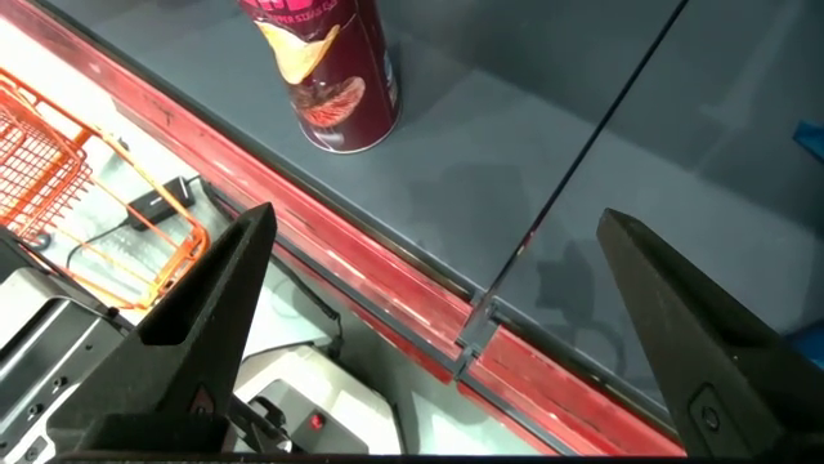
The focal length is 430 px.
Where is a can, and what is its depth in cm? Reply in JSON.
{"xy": [322, 32], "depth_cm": 17.9}
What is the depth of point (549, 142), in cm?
27.0
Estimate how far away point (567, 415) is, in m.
0.23
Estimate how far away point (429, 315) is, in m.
0.26
